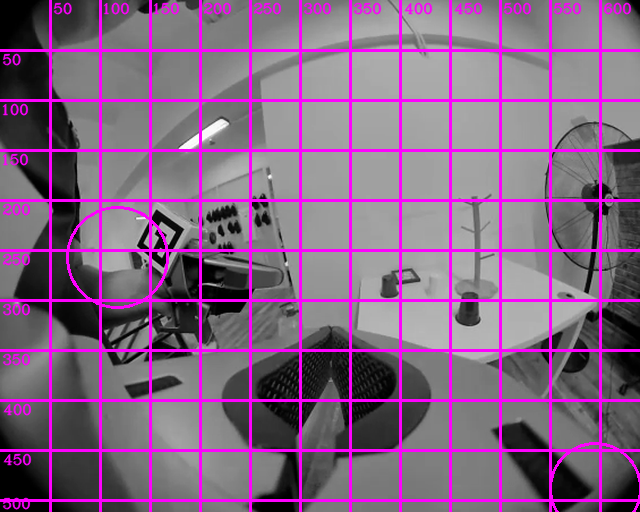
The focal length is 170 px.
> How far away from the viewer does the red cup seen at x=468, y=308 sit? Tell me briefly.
The red cup seen at x=468, y=308 sits about 361 mm away.
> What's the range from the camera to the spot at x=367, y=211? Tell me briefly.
835 mm from the camera.
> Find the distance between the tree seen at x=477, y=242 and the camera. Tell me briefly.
Estimated at 459 mm.
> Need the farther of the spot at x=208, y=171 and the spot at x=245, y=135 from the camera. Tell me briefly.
The spot at x=208, y=171 is deeper.
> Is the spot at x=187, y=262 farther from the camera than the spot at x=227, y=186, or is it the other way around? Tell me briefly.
That's the spot at x=227, y=186.
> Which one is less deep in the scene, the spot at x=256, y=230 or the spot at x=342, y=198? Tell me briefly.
The spot at x=342, y=198, I think.
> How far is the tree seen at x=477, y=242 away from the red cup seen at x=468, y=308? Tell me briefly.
The distance is about 260 mm.
